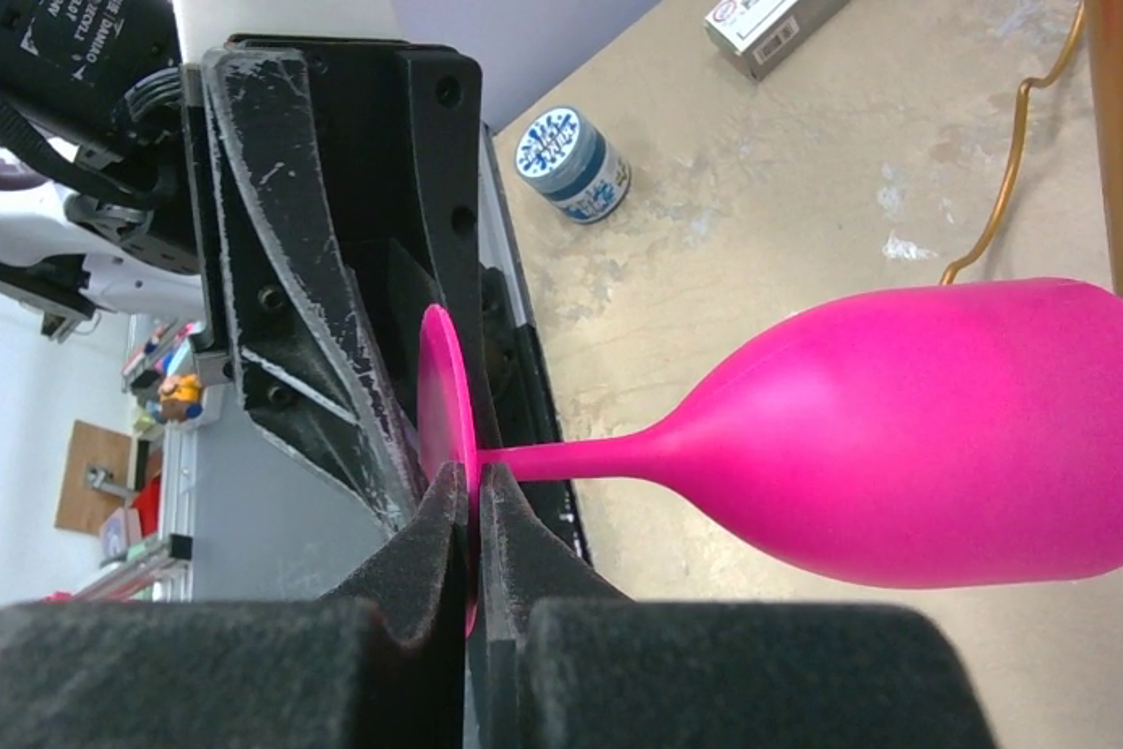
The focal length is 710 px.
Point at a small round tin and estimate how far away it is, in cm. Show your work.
Location: (572, 166)
Endpoints: (531, 125), (614, 208)
Size in the image = √((614 − 531)² + (208 − 125)²) = 117 px
True size ≈ 9.1 cm
Distance = focal length × true size / size in the image = 710 × 9.1 / 117 = 55.2 cm
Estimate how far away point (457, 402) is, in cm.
14.8
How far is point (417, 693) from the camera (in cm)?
5.0
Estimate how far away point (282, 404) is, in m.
0.202
